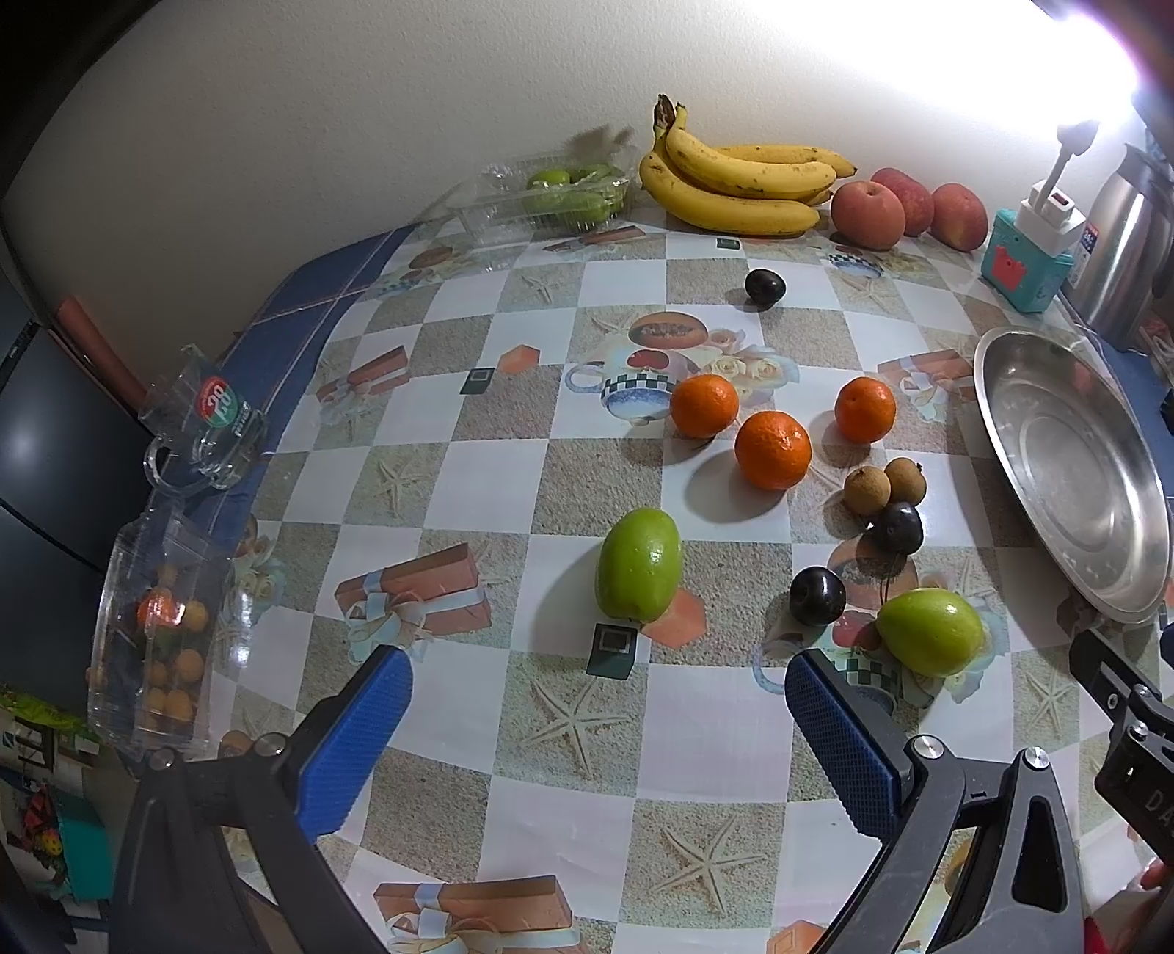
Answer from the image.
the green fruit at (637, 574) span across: 0.035m
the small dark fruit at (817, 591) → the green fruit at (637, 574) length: 0.080m
